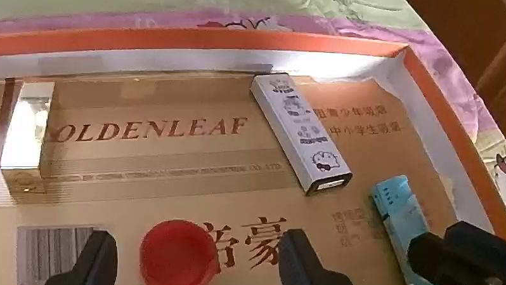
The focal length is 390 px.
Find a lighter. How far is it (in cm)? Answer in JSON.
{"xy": [395, 209], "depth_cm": 17.7}
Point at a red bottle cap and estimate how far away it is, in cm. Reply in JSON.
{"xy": [177, 260], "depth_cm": 14.4}
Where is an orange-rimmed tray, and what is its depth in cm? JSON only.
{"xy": [142, 41], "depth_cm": 20.5}
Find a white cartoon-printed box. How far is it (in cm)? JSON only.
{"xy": [300, 133], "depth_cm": 19.5}
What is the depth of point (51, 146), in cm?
18.1
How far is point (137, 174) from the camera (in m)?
0.179
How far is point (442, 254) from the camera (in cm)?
12.9
